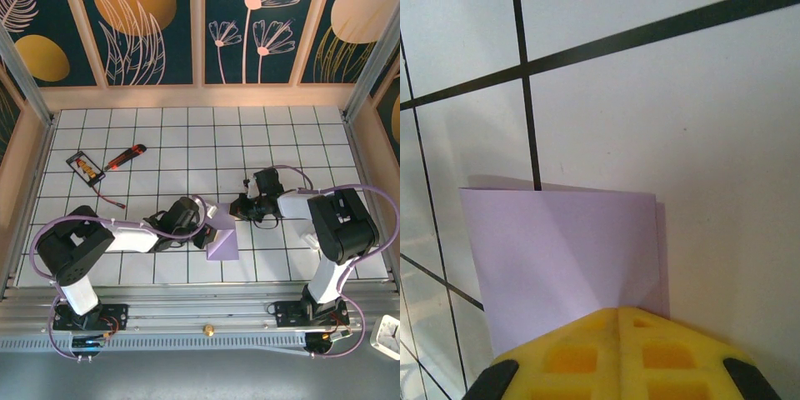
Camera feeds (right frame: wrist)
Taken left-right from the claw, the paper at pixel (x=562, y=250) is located 1.8 cm to the left.
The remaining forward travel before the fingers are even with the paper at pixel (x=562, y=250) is 1.9 cm.
